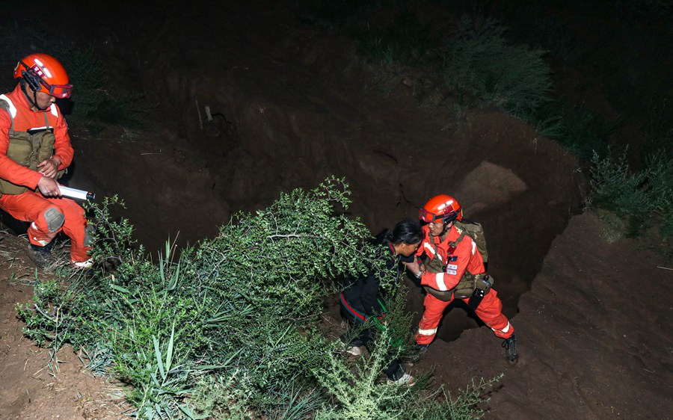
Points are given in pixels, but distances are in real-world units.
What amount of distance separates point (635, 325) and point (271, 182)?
4.96 metres

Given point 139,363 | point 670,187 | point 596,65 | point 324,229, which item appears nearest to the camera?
point 139,363

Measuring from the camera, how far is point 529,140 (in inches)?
269

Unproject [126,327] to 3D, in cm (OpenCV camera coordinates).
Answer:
(-137, 77, 321)

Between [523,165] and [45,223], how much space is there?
5.68m

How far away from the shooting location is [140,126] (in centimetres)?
725

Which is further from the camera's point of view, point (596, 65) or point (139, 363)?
point (596, 65)

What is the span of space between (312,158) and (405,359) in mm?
3155

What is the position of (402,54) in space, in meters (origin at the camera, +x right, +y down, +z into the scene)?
(1.04, -2.44, 7.75)

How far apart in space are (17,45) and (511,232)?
286 inches

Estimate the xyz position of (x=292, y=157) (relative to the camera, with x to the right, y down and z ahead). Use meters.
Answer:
(-0.64, -0.77, 7.21)

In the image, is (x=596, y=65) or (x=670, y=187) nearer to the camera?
(x=670, y=187)

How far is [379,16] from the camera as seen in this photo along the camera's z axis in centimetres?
843

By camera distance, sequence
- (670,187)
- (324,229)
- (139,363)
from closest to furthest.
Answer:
(139,363) < (324,229) < (670,187)

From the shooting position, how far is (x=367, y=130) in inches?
274

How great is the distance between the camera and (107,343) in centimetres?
313

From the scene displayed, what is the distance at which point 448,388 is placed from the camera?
17.0ft

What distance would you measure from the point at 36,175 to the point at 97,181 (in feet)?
8.70

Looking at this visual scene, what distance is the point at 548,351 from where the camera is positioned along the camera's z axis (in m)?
5.38

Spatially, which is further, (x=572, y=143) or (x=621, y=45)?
(x=621, y=45)

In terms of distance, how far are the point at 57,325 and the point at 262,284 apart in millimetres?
1332

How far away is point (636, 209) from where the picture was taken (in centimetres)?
663

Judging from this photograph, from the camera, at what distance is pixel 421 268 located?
4988 millimetres
